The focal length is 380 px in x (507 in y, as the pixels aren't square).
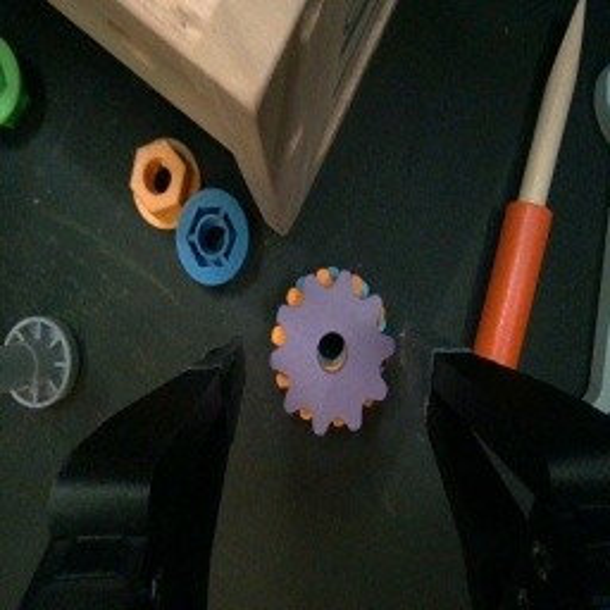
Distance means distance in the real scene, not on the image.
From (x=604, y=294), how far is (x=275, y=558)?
0.176m

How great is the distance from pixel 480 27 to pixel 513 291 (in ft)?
0.309

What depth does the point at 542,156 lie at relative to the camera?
157 millimetres

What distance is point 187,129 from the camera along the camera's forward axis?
17.5cm

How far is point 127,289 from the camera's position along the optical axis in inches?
6.88

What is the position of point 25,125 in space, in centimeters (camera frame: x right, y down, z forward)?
(-13.4, -6.5, 17.7)

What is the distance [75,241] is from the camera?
0.574ft

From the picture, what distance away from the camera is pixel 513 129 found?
0.172m

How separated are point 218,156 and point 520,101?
142mm

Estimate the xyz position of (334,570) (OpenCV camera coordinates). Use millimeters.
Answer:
(14, 92, 173)

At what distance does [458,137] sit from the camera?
0.172 meters

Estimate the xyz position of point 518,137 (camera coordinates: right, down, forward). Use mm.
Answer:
(99, -59, 172)

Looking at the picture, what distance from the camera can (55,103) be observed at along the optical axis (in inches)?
6.94

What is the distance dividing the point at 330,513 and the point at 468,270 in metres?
0.106

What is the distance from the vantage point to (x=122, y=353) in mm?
175

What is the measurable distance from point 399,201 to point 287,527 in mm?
125

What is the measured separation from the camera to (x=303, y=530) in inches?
6.82

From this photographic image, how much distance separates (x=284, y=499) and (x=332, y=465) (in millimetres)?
25
